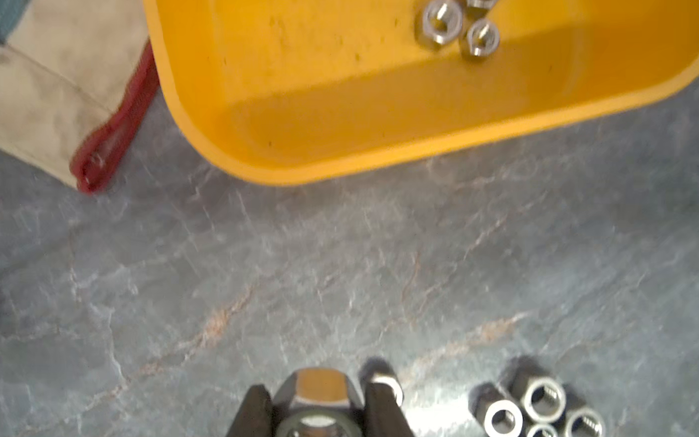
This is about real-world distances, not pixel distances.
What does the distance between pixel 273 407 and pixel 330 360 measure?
12.3 centimetres

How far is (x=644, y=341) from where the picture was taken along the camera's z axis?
0.752 ft

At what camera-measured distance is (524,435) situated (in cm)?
21.1

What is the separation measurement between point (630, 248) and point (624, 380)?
0.247 feet

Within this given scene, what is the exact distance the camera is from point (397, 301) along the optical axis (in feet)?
0.69

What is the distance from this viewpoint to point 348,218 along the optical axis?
0.673 ft

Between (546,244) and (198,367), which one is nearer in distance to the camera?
(198,367)

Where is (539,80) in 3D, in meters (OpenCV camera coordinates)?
(0.114, -0.079, 0.218)

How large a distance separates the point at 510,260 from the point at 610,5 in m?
0.14

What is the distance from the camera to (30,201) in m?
0.18

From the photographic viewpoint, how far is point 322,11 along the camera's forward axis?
20.0 cm

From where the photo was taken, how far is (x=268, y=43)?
7.69 inches

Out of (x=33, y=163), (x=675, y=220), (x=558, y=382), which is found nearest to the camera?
(x=33, y=163)

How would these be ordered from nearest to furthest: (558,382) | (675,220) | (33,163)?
(33,163) → (558,382) → (675,220)

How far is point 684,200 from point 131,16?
1.148 feet

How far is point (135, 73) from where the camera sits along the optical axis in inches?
7.04

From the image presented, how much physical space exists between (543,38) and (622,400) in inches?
8.35

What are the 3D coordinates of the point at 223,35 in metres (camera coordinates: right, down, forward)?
(-0.076, -0.103, 0.192)

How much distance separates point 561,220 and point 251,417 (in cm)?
21.3

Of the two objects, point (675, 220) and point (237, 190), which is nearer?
point (237, 190)

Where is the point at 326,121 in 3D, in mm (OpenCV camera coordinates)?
(-15, -55, 201)

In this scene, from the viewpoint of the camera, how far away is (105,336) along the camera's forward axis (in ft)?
0.61

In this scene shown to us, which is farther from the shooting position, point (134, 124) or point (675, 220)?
point (675, 220)
